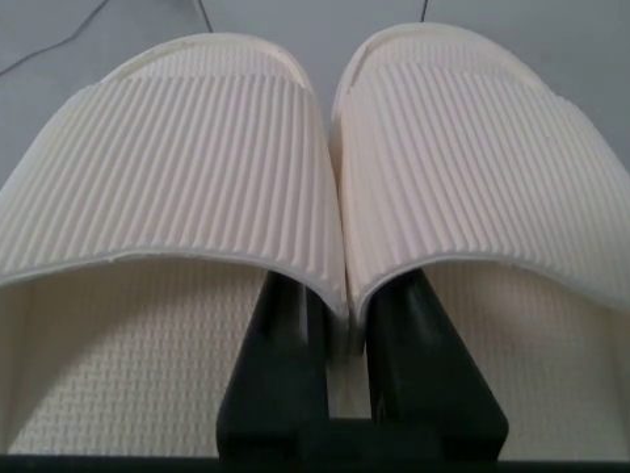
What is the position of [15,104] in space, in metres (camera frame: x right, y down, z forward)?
(-0.692, -0.304, 0.963)

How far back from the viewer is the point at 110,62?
979 millimetres

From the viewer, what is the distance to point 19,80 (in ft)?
3.23

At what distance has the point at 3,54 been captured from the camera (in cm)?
101.7

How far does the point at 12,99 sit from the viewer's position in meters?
0.97

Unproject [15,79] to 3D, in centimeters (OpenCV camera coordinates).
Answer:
(-70.9, -37.1, 98.7)

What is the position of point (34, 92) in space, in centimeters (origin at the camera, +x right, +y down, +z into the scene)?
(-64.9, -33.3, 96.8)

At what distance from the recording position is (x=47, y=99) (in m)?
0.96

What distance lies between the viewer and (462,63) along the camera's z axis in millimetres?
172

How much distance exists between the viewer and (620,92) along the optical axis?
41.4 centimetres

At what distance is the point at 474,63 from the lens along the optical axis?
0.568 ft

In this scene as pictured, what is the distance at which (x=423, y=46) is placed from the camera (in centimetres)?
17.9
